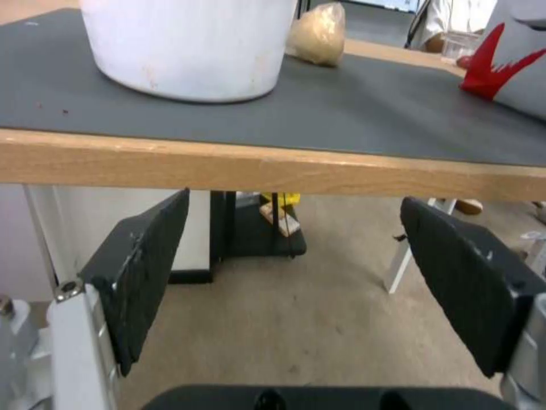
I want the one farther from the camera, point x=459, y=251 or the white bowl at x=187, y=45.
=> The white bowl at x=187, y=45.
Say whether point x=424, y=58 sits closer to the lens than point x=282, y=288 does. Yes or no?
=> Yes.
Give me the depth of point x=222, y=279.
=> 115.7 cm.
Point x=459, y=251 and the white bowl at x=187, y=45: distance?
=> 21.6 cm.
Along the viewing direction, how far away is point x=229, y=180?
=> 22.1 cm.
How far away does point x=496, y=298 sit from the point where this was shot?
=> 8.2 cm.
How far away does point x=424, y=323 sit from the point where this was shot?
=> 116.5 cm.
